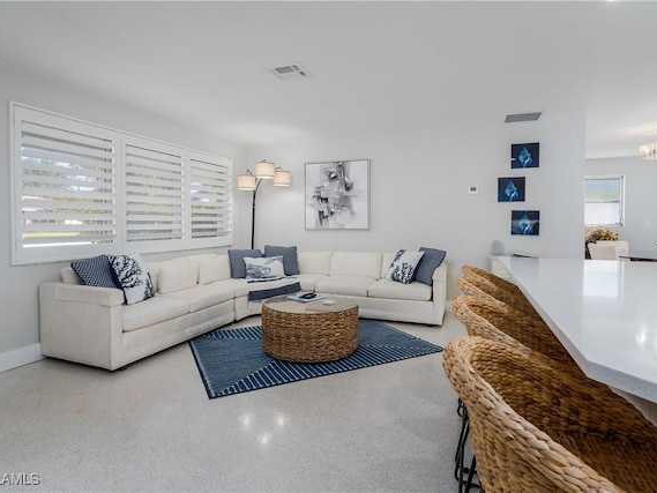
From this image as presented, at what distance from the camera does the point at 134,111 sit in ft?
14.2

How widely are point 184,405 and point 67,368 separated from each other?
4.57 ft

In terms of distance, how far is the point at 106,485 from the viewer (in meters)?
1.75

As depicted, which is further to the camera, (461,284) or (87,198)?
(87,198)

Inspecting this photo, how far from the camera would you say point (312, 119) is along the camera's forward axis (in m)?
4.72

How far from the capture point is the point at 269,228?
624 cm

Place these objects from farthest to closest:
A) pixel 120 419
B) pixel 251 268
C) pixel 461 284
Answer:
1. pixel 251 268
2. pixel 120 419
3. pixel 461 284

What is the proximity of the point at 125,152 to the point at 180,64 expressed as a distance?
158 cm

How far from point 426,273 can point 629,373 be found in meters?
4.13

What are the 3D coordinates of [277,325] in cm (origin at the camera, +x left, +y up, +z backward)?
(44, -68, -328)

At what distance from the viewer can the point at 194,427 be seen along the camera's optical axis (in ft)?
7.32

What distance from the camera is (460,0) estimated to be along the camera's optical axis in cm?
224

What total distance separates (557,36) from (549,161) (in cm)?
244

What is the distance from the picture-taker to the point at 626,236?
7.15 m

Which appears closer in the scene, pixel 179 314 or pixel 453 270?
pixel 179 314

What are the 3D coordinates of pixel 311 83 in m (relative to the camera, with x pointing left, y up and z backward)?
(0.16, 1.52, -3.55)

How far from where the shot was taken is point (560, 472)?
0.54m

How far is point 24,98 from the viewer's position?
330 centimetres

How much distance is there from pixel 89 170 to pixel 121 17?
1896 mm

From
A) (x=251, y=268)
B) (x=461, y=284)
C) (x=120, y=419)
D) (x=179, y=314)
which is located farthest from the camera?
(x=251, y=268)

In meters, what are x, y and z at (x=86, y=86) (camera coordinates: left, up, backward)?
(2.31, 1.53, -3.63)

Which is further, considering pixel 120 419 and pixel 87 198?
pixel 87 198

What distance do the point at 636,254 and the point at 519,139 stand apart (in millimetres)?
2382
